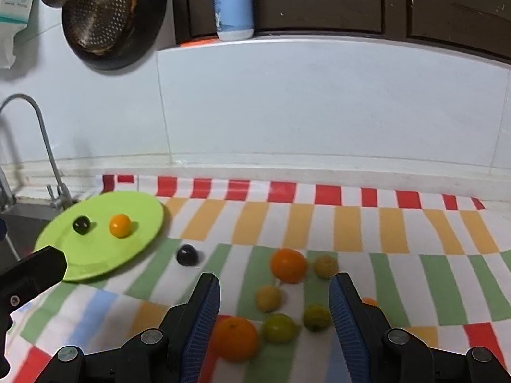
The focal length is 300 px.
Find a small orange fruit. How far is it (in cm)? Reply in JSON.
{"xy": [287, 264], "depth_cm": 30.6}
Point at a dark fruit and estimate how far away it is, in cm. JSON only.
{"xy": [186, 255], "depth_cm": 34.0}
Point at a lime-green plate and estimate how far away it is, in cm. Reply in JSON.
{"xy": [95, 253], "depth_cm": 36.1}
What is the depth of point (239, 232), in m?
0.407
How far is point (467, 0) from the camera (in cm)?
34.7
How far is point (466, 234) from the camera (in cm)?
37.3
